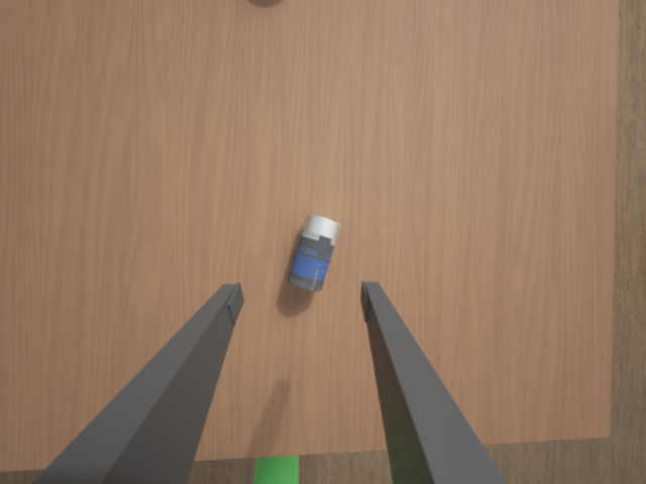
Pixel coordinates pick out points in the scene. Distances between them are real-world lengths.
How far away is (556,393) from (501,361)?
0.200 ft

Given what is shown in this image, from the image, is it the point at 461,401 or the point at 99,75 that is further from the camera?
the point at 461,401

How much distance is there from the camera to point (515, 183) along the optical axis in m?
0.21

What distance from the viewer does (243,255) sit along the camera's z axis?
183 millimetres

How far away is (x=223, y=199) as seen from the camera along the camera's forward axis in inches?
7.17

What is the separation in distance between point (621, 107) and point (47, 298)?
2.02 m

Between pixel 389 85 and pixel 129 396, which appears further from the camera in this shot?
pixel 389 85

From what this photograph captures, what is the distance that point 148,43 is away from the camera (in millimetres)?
178

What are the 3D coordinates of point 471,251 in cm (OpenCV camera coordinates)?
(12.5, 0.8, 20.3)

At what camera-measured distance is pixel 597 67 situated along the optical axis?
218 mm

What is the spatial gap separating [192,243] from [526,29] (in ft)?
1.09

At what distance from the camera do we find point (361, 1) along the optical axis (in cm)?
19.5

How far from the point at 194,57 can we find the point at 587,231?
35.9 cm

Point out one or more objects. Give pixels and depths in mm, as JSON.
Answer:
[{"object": "battery", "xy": [313, 253], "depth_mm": 163}]

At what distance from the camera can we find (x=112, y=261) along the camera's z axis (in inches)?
6.84

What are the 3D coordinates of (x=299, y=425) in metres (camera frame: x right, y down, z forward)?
(-0.018, 0.142, 0.186)

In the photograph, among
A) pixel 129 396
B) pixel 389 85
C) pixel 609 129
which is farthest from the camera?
pixel 609 129

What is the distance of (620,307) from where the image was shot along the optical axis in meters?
1.14
